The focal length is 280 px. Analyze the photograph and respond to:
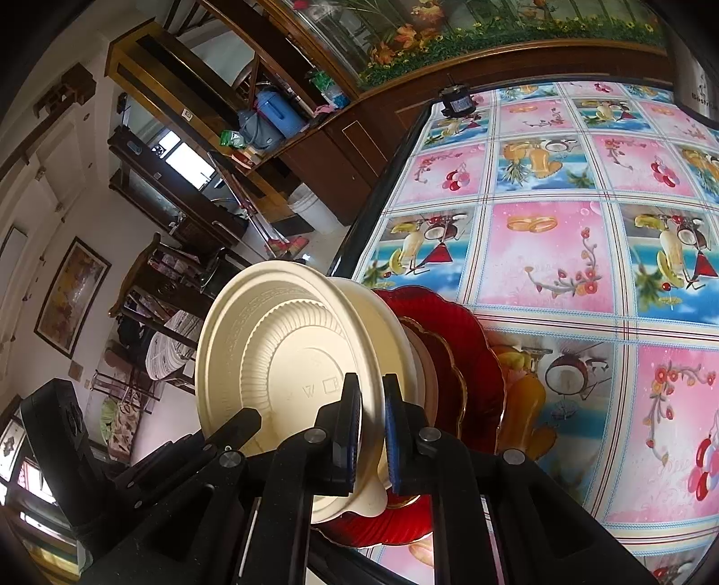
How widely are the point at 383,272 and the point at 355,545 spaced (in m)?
0.263

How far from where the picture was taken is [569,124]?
0.248 meters

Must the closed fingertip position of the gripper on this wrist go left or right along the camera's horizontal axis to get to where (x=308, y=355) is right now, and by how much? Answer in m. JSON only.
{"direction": "left", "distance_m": 0.037}

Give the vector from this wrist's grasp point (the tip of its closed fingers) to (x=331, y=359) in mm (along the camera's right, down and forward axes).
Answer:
(-22, -8, 29)

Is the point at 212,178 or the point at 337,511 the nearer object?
the point at 337,511

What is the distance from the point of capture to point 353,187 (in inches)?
59.43

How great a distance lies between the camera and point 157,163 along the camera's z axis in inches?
91.81

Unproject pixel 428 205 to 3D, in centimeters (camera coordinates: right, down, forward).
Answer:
(7.7, -12.9, 32.2)

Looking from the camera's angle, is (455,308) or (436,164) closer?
(455,308)

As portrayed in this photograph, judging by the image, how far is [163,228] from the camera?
3552mm

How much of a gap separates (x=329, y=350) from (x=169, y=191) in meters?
3.687

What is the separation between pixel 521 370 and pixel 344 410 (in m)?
0.147

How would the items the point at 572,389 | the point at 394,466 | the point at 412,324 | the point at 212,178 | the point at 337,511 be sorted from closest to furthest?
the point at 394,466, the point at 337,511, the point at 572,389, the point at 412,324, the point at 212,178

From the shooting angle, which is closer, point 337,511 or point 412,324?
point 337,511

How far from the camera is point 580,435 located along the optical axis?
126mm

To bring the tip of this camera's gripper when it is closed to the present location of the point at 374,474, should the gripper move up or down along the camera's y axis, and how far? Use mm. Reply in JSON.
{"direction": "down", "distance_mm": 30}

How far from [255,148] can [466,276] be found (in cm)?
177.2

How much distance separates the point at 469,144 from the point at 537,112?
14.7 centimetres

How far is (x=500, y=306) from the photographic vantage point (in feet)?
0.686

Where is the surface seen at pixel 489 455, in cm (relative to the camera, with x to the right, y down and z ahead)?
(3.8, 4.5, 7.1)

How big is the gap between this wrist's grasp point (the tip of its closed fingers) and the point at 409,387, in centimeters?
2.0

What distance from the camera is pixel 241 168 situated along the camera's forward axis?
1651mm

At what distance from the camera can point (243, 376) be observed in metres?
0.181

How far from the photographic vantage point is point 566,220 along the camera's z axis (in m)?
0.202

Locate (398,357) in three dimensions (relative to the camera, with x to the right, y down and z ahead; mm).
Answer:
(15, 23, 132)

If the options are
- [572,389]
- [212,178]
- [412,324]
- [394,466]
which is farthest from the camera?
[212,178]

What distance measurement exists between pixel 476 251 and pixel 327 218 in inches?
69.16
